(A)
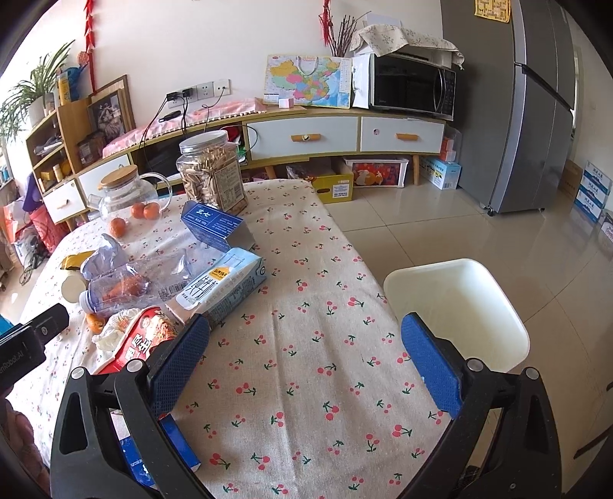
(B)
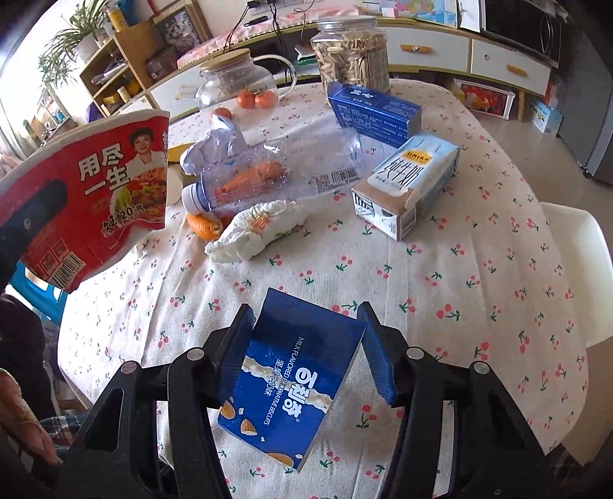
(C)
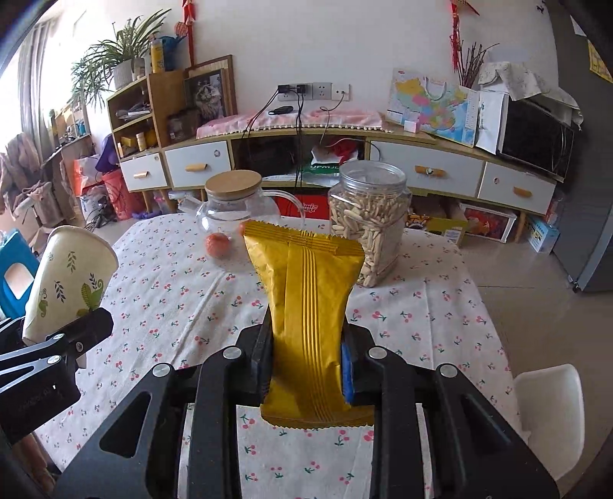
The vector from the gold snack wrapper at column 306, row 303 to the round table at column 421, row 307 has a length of 24.3 cm.
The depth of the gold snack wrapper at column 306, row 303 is 9.8 cm.
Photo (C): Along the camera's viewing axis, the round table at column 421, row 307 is 28.0 cm out.
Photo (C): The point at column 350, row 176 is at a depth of 25.9 cm.
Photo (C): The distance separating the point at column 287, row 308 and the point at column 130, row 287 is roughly 37.7 cm.
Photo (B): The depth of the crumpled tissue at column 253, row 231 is 19.5 cm.
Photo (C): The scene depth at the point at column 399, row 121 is 86.1 cm.
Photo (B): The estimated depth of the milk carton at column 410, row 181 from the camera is 17.8 cm.
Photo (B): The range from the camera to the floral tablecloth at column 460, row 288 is 16.0 cm.
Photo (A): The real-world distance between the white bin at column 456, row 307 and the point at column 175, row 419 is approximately 50.7 cm.
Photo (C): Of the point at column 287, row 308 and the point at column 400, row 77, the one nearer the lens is the point at column 287, row 308.
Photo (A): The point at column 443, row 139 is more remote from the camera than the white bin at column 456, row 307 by 62.7 cm.
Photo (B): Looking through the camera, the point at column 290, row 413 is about 9.3 cm away.
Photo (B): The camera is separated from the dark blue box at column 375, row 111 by 21.5 cm.
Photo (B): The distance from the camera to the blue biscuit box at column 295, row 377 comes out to 10.0 cm.
